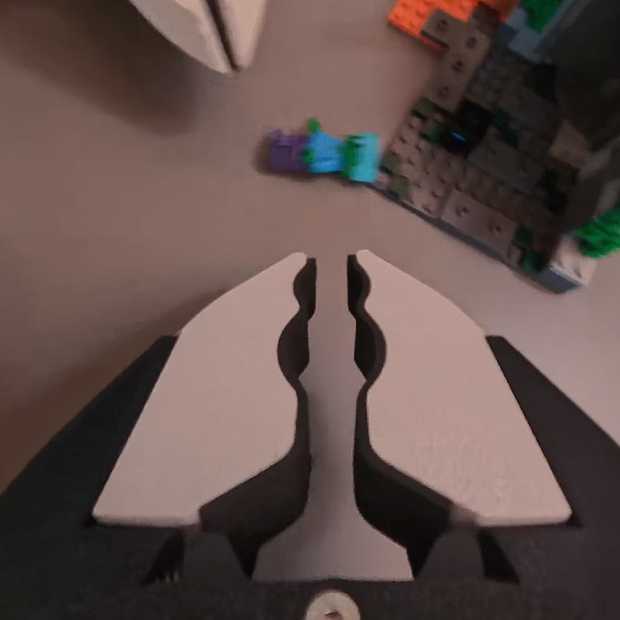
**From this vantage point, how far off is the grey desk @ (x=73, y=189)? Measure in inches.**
About 7.4 inches

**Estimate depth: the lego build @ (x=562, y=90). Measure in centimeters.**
About 20.9 centimeters

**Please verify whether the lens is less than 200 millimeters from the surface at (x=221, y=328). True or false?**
True

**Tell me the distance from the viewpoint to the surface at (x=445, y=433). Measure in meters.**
About 0.075 meters

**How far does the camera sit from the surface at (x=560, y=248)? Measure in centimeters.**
About 18.3 centimeters

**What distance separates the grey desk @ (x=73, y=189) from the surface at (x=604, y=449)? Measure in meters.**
About 0.193 meters

